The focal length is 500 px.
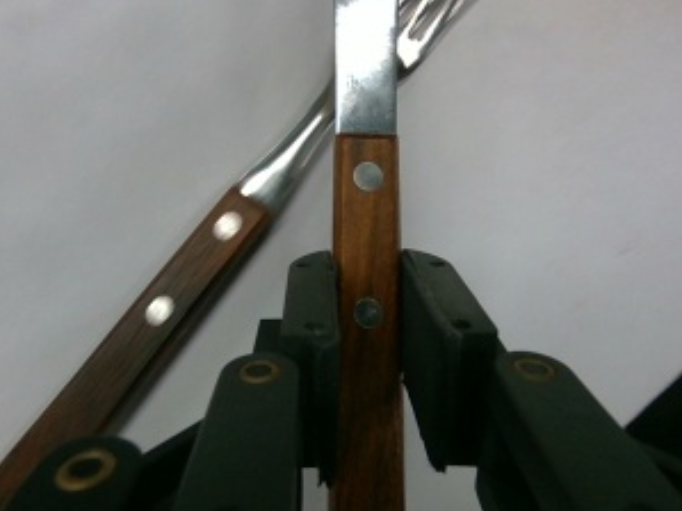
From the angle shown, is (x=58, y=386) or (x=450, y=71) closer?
(x=58, y=386)

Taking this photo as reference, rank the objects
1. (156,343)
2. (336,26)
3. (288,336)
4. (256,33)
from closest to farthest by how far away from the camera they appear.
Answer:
(288,336)
(336,26)
(156,343)
(256,33)

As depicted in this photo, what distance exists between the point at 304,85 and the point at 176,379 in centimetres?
8.8

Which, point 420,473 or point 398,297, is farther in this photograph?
point 420,473

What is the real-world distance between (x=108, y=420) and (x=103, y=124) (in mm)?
79

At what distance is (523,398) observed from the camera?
62 mm

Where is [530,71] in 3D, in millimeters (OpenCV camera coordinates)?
(56, -54, 148)

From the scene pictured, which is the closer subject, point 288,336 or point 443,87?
point 288,336

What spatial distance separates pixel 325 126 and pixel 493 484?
0.102 m

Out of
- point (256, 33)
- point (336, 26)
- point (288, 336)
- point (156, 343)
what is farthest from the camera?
point (256, 33)

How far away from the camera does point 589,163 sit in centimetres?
14.6

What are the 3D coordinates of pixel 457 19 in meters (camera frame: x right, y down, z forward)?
(0.035, -0.070, 0.148)

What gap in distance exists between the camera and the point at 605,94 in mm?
149

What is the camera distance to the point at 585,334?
139 mm

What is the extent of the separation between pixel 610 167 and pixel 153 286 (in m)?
0.132

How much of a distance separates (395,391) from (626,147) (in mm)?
110

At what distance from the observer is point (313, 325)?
0.241ft

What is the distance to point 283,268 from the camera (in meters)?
0.134

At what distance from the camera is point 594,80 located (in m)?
0.149

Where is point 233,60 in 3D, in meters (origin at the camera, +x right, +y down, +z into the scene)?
(-0.031, -0.056, 0.141)

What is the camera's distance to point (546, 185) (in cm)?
14.4

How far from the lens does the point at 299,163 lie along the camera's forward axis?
0.136 metres
